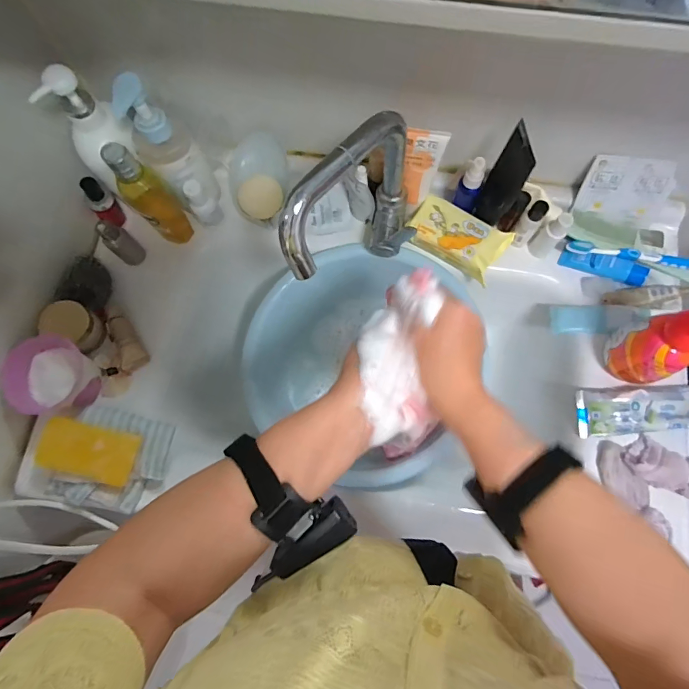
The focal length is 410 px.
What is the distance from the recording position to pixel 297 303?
59.6cm

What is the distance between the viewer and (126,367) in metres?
0.542

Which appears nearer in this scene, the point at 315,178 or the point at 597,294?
the point at 315,178

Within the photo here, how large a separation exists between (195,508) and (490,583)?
26.0 centimetres

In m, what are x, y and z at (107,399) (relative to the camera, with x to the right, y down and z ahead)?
(-0.302, 0.071, 0.539)

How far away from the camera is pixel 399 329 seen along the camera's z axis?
0.350 metres

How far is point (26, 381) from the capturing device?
496 millimetres

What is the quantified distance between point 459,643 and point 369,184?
1.563 feet

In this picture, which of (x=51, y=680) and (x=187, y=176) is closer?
(x=51, y=680)

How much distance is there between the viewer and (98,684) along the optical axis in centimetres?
20.5

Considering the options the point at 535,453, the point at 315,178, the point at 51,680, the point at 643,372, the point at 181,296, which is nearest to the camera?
the point at 51,680

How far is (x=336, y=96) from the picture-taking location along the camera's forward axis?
2.045 ft

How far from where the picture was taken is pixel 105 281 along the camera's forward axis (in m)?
0.566

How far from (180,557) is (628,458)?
1.600ft

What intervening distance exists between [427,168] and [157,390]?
1.437ft

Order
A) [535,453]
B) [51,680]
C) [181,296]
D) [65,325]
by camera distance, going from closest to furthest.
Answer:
[51,680] → [535,453] → [65,325] → [181,296]

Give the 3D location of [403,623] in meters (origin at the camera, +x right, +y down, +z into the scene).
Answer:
(0.039, 0.182, 0.268)

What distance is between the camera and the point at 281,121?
0.613m

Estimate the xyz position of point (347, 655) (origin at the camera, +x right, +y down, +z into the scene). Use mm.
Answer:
(2, 170, 225)

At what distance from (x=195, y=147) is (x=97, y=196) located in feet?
0.458

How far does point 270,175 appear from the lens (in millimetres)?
582

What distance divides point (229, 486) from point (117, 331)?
35.3 cm

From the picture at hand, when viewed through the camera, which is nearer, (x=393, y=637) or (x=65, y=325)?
(x=393, y=637)
